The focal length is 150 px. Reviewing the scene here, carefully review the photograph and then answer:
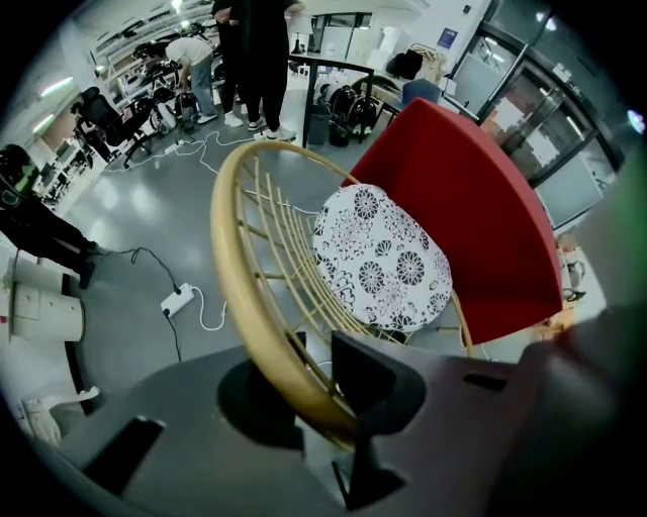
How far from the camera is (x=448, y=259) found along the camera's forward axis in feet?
1.312

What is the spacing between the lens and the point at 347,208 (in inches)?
14.57

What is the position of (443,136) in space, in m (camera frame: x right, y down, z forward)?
(0.290, -0.292, 0.245)

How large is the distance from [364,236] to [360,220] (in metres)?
0.044

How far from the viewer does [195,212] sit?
29.48 inches

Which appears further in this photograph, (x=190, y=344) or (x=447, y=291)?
(x=190, y=344)

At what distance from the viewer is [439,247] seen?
1.342 ft

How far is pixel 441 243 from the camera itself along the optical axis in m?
0.406

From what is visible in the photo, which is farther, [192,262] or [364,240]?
[192,262]

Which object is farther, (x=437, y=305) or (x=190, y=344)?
(x=190, y=344)

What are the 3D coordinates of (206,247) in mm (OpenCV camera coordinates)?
(-612, -57, 700)

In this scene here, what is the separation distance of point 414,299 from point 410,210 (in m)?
0.282

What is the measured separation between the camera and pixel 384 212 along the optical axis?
408mm

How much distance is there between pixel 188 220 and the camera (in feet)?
2.351

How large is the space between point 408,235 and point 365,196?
0.560 feet

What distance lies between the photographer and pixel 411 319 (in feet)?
0.944

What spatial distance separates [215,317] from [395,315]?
2.336ft
